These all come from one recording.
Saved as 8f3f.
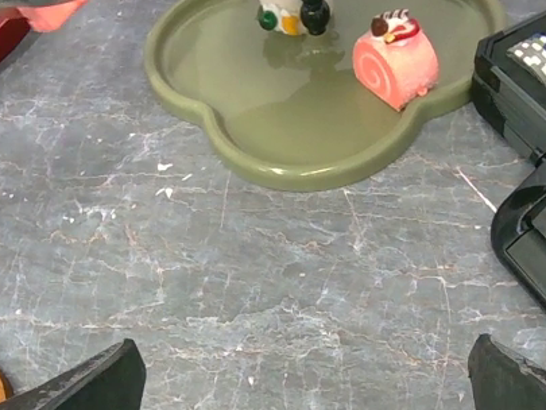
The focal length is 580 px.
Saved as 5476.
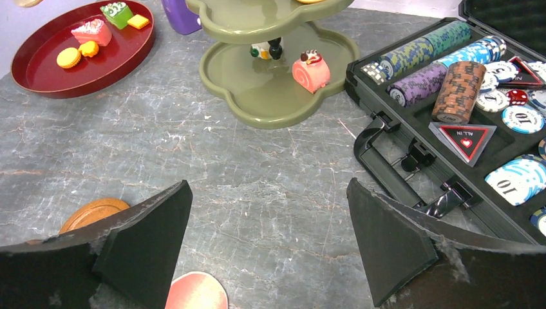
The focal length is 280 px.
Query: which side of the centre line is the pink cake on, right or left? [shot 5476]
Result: left
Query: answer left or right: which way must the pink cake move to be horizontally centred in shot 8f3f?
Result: left
